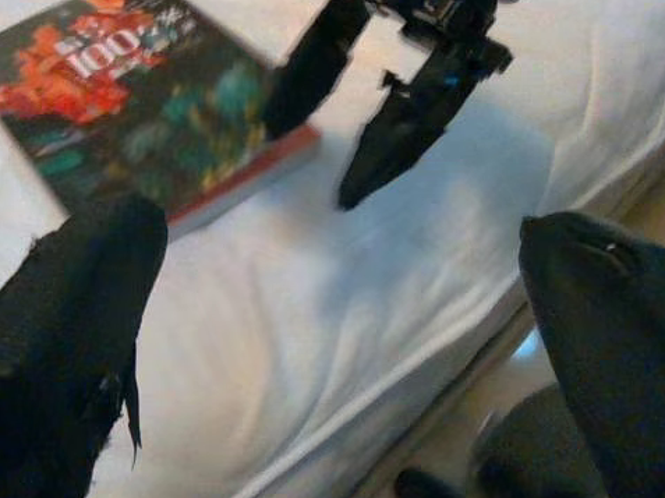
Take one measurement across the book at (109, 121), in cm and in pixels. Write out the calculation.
True size ≈ 14.7 cm
Endpoints: (36, 172), (234, 35)
Apparent size = sqrt((234 - 36)^2 + (172 - 35)^2) = 241 px
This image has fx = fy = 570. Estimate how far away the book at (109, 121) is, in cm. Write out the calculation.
Distance = focal length * true size / apparent size = 570 * 14.7 / 241 = 34.8 cm
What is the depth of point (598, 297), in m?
0.079
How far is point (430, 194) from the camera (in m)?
0.344
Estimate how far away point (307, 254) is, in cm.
31.1
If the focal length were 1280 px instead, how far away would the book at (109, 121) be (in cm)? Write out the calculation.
Distance = focal length * true size / apparent size = 1280 * 14.7 / 241 = 78.1 cm
